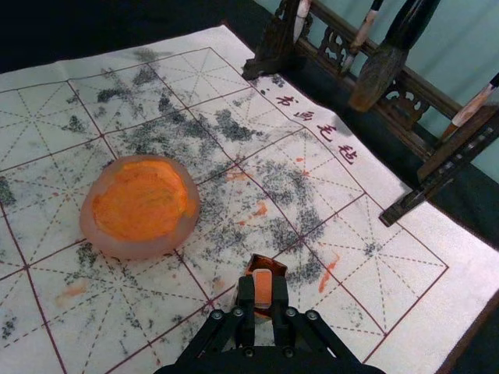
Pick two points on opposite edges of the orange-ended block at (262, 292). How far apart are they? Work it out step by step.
Actual size: about 1.9 cm
Edge pixels: (262, 269), (262, 308)
Apparent size = 308 - 269 = 39 px
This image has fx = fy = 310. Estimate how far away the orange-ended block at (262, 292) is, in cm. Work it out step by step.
Depth = focal length * actual size / apparent size = 310 * 1.9 / 39 = 15.1 cm
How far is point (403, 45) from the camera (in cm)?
25.0
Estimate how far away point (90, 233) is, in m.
0.235
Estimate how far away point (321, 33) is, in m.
0.431
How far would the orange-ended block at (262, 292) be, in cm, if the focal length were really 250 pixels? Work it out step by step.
Depth = focal length * actual size / apparent size = 250 * 1.9 / 39 = 12.2 cm
